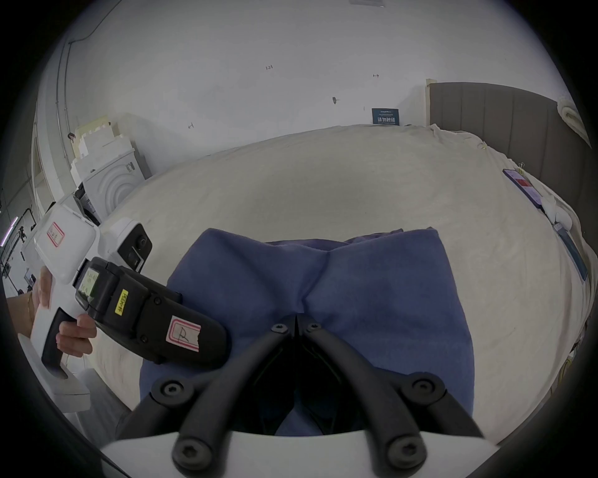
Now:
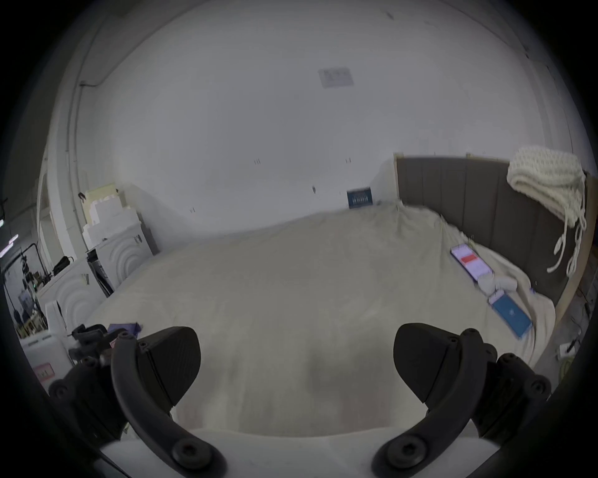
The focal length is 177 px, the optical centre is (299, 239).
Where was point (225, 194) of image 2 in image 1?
[230, 104]
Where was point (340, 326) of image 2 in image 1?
[407, 207]
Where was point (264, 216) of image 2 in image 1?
[274, 127]
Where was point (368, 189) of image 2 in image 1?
[396, 111]
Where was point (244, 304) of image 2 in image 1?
[243, 188]
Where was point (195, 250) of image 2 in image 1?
[191, 165]
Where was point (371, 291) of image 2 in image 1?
[433, 176]
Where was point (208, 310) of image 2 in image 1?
[191, 203]
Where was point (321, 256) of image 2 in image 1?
[353, 146]
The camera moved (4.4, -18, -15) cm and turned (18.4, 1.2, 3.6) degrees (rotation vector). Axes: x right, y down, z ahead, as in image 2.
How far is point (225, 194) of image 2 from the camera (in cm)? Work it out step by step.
In image 1: (230, 104)
Lens distortion: too large to triangulate
Depth by eye ≈ 122.4 cm
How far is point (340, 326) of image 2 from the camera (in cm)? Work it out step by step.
In image 1: (407, 207)
Lens distortion: too large to triangulate
Depth by eye ≈ 35.9 cm
